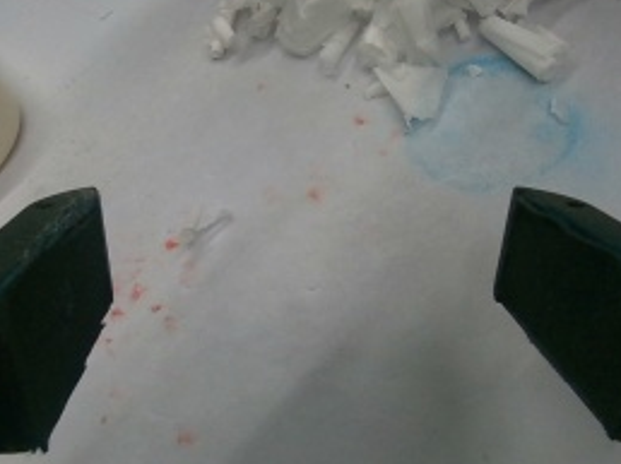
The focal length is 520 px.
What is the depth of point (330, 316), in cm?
13.3
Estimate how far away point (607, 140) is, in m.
0.134
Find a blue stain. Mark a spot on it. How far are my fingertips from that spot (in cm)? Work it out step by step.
Where the fingertips would meet: pixel (300, 230), depth ~ 10.8 cm
Blue stain: pixel (499, 138), depth ~ 14.4 cm
Ahead = object depth - fingertip depth = 14.4 - 10.8 = 3.6 cm
Right of the fingertips ~ 5.7 cm
Down from the fingertips ~ -2.7 cm
Distance = sqrt(ahead**2 + right**2 + down**2) = sqrt(3.6**2 + 5.7**2 + (-2.7)**2) = 7.3 cm
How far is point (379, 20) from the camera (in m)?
0.180
